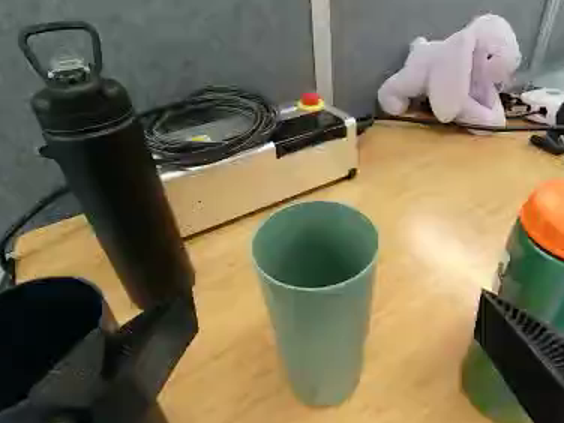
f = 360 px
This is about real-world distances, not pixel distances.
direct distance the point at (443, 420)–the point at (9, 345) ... 0.317 m
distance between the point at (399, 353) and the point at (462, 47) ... 0.547 m
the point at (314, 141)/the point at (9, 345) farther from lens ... the point at (314, 141)
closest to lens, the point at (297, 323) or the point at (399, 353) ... the point at (297, 323)
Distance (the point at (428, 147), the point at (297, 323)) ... 0.540 m
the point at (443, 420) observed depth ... 0.281 m
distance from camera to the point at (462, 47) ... 0.598 m
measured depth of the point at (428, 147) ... 0.654 m
